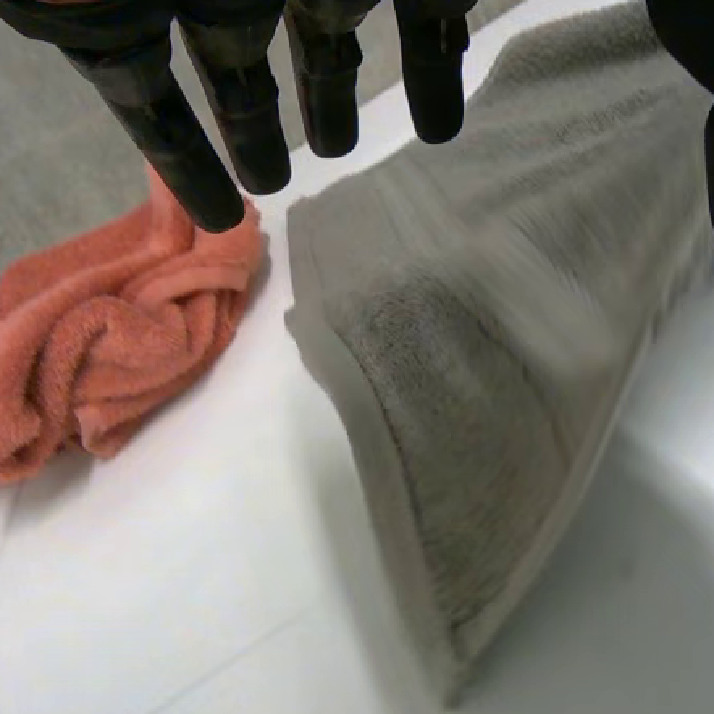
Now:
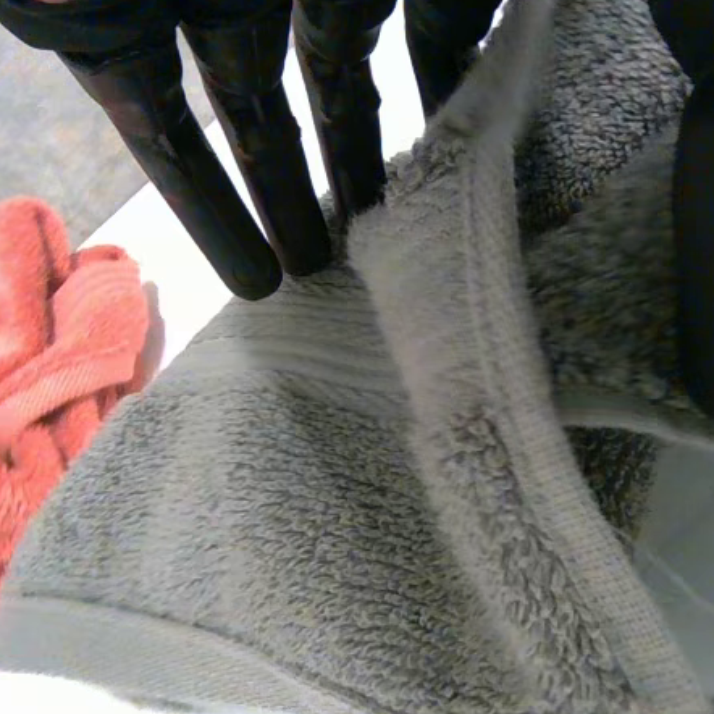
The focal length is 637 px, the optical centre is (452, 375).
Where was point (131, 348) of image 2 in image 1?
[247, 265]
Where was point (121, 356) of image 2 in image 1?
[240, 269]
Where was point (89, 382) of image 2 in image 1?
[215, 280]
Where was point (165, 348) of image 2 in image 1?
[271, 277]
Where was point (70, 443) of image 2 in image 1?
[193, 321]
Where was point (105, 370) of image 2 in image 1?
[227, 276]
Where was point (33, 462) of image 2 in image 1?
[169, 324]
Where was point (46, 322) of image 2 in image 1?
[189, 235]
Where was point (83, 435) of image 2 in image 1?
[203, 317]
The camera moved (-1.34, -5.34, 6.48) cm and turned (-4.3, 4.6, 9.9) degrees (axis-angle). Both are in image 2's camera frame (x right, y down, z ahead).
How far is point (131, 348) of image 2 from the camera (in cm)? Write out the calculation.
In image 1: (247, 265)
Lens distortion: small
Without the rotation = (247, 265) rotated by (4.3, -4.6, -9.9) degrees = (165, 254)
Parallax in y = 254 - 348 = -94 px
Pixels from centre = 254 - 375 = -121 px
Depth = (focal length * move down - pixels from centre * move ahead) / parallax = (637 * (-5.34) - (-121) * 6.48) / (-94) = (-3401.58 - (-784.08)) / (-94) = -2617.5 / (-94) = 27.8 cm
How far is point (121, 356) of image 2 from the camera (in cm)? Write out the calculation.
In image 1: (240, 269)
Lens distortion: small
Without the rotation = (240, 269) rotated by (4.3, -4.6, -9.9) degrees = (158, 260)
Parallax in y = 260 - 356 = -96 px
Pixels from centre = 260 - 375 = -115 px
Depth = (focal length * move down - pixels from centre * move ahead) / parallax = (637 * (-5.34) - (-115) * 6.48) / (-96) = (-3401.58 - (-745.2)) / (-96) = -2656.38 / (-96) = 27.7 cm
